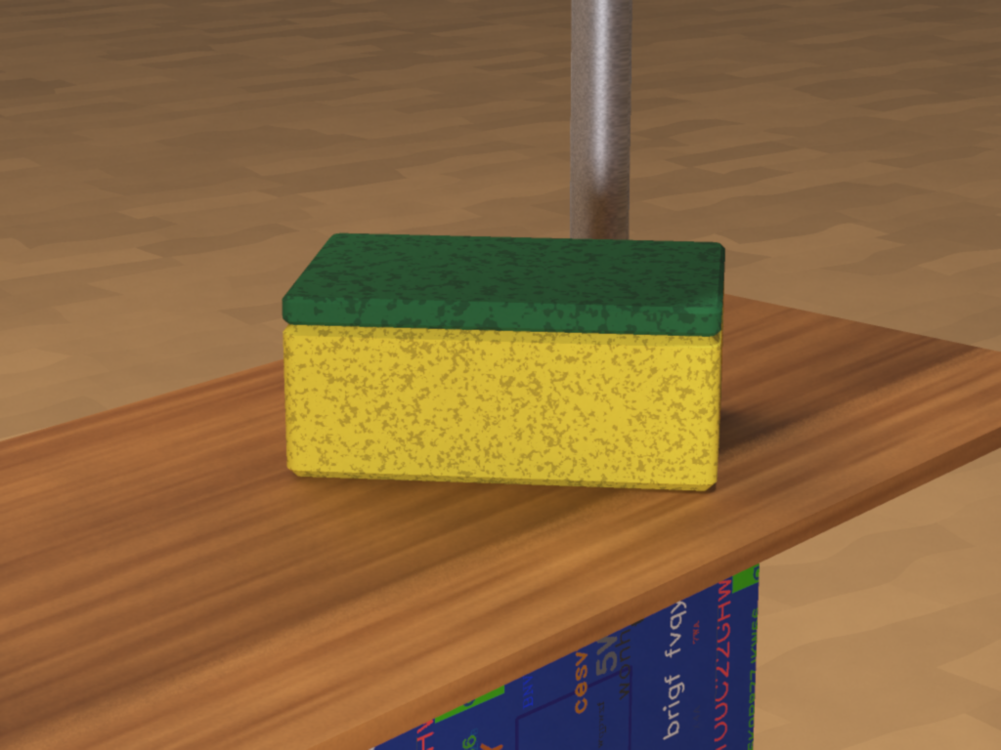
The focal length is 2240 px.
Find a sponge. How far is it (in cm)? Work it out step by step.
Location: (506, 360)
Edges: (284, 354), (722, 366)
Span in pixels = √((722 - 284)² + (366 - 354)²) = 438 px
Real span ≈ 8.9 cm
Distance from the camera = focal length × real span / span in pixels = 2240 × 8.9 / 438 = 45.5 cm
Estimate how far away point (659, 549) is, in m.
0.43
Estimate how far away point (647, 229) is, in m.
1.75
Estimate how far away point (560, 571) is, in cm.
41.7
